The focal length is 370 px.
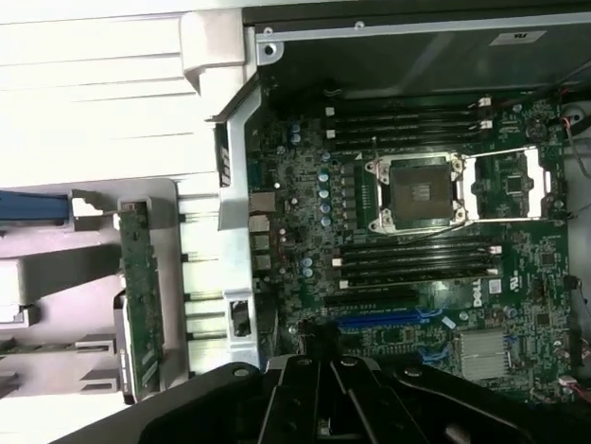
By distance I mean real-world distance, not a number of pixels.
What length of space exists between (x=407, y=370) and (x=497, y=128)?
32.7cm

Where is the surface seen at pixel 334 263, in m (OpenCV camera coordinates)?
(0.035, 0.038, 0.336)

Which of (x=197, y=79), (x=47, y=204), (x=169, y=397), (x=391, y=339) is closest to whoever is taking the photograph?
(x=169, y=397)

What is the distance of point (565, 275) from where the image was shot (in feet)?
1.171

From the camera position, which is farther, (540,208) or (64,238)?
(64,238)

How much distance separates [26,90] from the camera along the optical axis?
368 millimetres

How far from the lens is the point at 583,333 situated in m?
0.359

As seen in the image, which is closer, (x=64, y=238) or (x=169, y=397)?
(x=169, y=397)

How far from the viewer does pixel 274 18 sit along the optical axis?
0.201 metres

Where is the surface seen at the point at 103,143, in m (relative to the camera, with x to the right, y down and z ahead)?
(-0.190, -0.078, 0.368)

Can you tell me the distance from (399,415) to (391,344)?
297 millimetres

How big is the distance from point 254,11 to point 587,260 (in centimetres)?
39.2

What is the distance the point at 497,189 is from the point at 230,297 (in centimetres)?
28.6

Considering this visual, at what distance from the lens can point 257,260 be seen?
33.5 cm

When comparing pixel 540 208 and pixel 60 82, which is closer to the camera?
pixel 540 208

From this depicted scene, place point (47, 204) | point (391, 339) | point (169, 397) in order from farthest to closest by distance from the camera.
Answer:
point (391, 339) > point (47, 204) > point (169, 397)

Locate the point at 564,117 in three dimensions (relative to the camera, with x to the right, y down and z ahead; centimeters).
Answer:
(26.1, -10.1, 35.8)

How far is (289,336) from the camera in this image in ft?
1.166

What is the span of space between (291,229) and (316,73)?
13.9 centimetres

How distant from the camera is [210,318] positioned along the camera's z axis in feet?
1.220

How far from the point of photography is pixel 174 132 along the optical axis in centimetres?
36.7

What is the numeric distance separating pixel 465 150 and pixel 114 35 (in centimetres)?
35.9

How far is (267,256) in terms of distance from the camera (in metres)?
0.337
